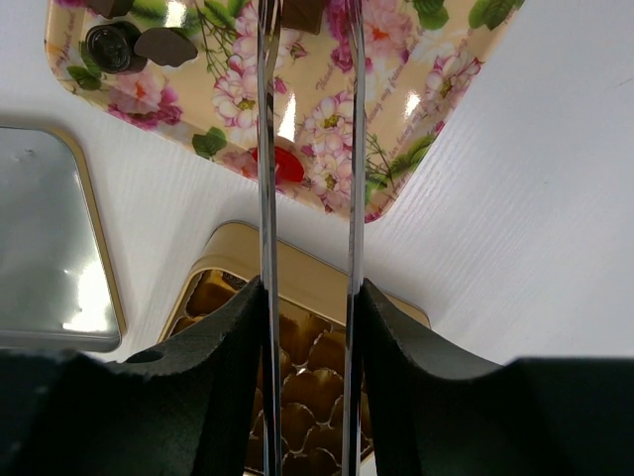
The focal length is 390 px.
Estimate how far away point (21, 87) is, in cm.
23.0
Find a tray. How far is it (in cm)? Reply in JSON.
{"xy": [428, 47], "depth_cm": 20.9}
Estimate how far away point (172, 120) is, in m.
0.23
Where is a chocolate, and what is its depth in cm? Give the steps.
Location: (165, 47)
Edge pixels: (142, 34), (191, 59)
Apparent size = sqrt((191 - 142)^2 + (59 - 34)^2) = 55 px
Actual size ≈ 2.8 cm
Distance = focal length * actual size / apparent size = 390 * 2.8 / 55 = 19.9 cm
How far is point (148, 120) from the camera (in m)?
0.23
